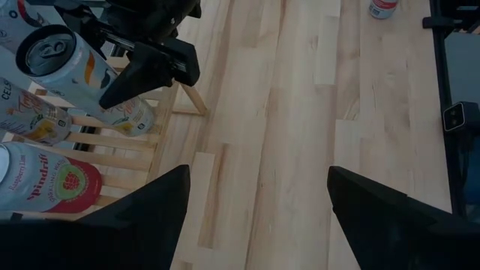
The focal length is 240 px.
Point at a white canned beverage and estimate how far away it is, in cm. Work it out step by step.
Pixel: (35, 120)
Opposite edges: (18, 135), (38, 97)
Size in pixels = √((38 − 18)² + (135 − 97)²) = 43 px
Physical size ≈ 5.3 cm
Depth = focal length × physical size ÷ size in pixels = 240 × 5.3 ÷ 43 = 29.6 cm
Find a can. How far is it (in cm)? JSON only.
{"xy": [57, 59], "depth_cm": 20.4}
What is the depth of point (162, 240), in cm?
7.7
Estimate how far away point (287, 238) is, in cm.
43.3
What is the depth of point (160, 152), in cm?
34.6
